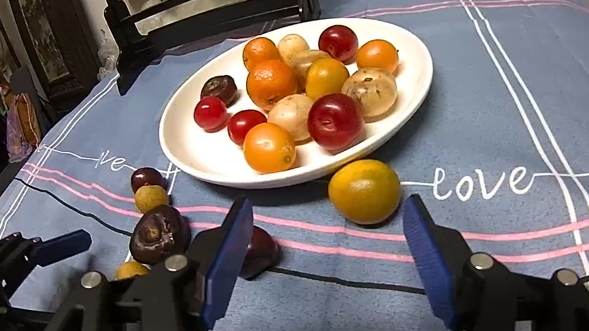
Prompt: How far back from the lens is the yellow fruit at (365, 190)?
Response: ~6.5 inches

Prompt: The yellow fruit at (365, 190) — how wide is it in reality?
Response: ~1.5 inches

Prompt: camera to the dark brown fruit at (161, 234) distance pls
Response: ~7.0 inches

